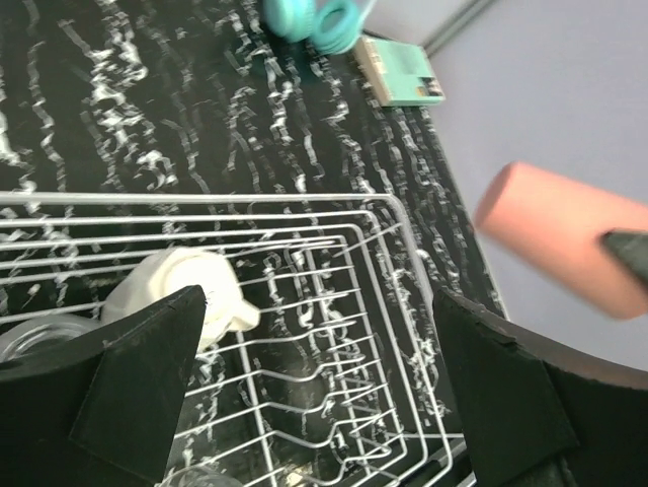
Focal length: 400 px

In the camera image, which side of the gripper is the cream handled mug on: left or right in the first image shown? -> Left
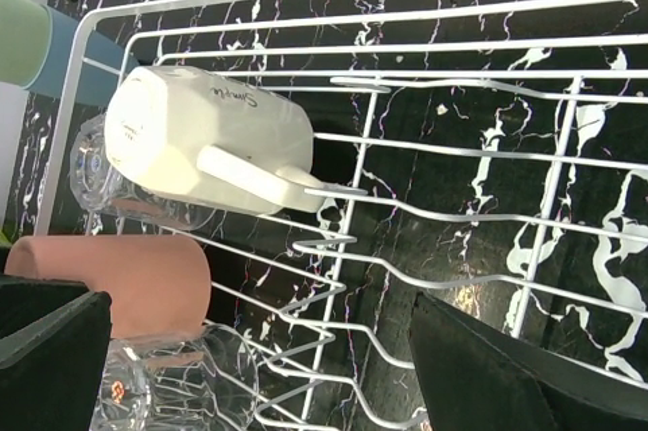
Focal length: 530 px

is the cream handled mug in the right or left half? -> Left
